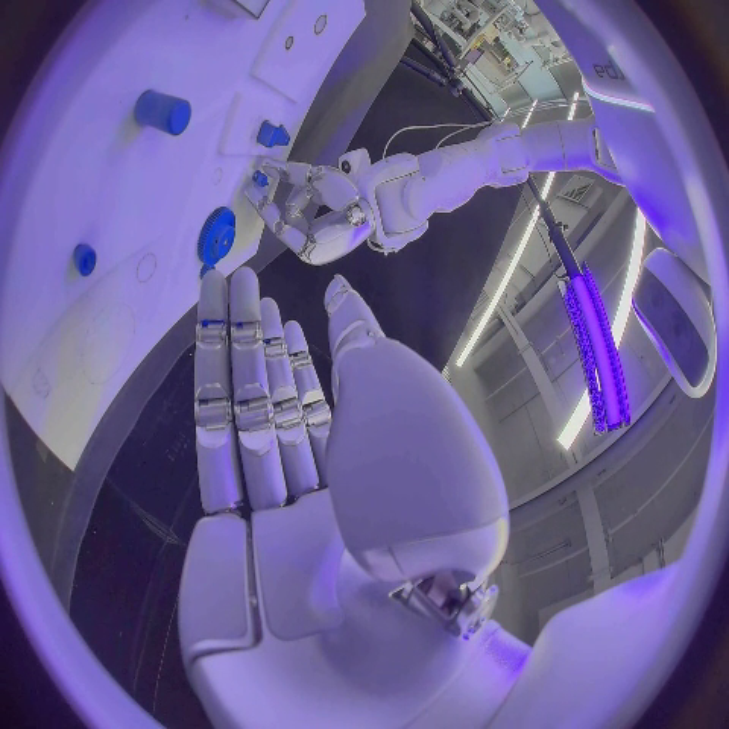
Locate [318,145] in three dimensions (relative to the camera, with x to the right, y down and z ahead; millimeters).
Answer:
(-85, -377, 340)

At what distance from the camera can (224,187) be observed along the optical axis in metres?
0.17

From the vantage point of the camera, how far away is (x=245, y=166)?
181 millimetres

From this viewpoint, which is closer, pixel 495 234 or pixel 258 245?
pixel 258 245

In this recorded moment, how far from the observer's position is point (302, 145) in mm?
281

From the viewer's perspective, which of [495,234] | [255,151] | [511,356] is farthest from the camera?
[511,356]

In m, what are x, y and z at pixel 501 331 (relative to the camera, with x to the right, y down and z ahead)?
(1.929, -0.339, 2.322)

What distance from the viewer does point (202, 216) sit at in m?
0.16

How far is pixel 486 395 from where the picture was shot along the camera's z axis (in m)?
2.50

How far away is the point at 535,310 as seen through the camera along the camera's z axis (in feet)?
6.56

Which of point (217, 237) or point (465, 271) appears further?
point (465, 271)

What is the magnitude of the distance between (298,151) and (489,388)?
2.99m

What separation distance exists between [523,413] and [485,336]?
1031mm

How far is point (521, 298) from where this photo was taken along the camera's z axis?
2318 mm

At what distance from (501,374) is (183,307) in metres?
3.07

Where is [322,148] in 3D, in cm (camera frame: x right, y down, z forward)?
(-8.1, -40.3, 37.3)

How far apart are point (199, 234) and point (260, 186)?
0.301ft

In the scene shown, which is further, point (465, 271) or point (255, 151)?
point (465, 271)

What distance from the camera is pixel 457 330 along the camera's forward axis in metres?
1.07

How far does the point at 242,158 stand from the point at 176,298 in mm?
151

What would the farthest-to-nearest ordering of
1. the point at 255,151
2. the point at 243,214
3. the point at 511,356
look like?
the point at 511,356 > the point at 243,214 > the point at 255,151

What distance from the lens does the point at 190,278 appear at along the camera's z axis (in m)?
0.19

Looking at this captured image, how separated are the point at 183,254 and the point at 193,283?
0.05 m
